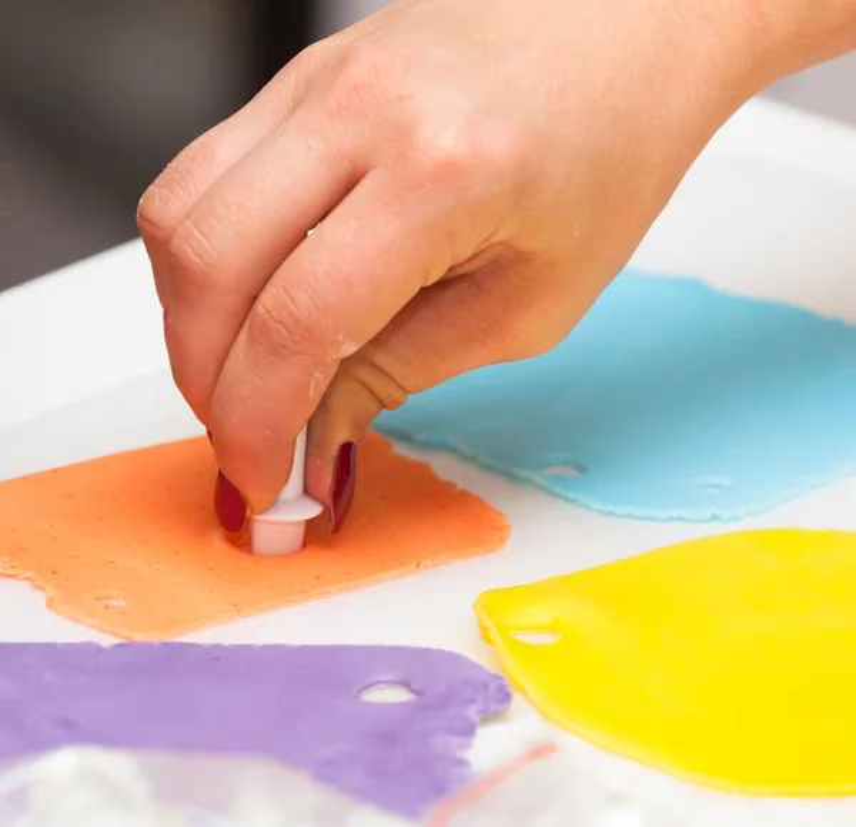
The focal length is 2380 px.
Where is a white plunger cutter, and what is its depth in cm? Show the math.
Location: (286, 512)
Opposite edges: (270, 553), (306, 429)
Size in pixels = √((306 - 270)² + (553 - 429)²) = 129 px
True size ≈ 2.9 cm
Distance = focal length × true size / size in pixels = 2380 × 2.9 / 129 = 53.5 cm
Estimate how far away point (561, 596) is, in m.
0.518
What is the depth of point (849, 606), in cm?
51.6
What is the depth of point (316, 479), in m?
0.535
